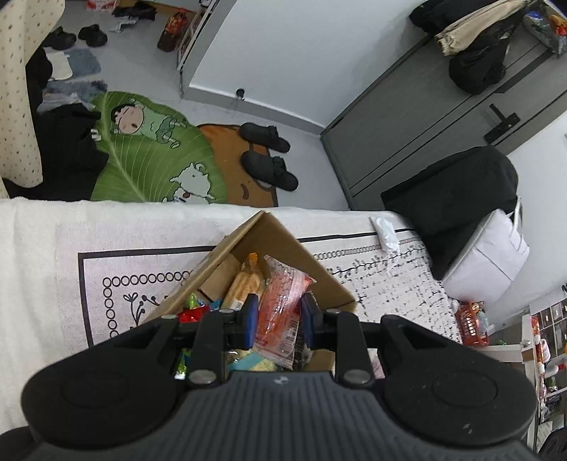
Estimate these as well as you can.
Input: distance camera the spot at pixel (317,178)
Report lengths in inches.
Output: approx. 55.2 in
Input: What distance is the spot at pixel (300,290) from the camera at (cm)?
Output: approx. 15.2 cm
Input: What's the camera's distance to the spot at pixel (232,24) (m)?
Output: approx. 0.817 m
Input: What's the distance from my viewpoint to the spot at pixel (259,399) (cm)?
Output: approx. 5.2 cm
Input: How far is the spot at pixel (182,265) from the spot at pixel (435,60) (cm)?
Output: approx. 150.5 cm
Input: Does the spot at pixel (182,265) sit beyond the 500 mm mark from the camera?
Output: no
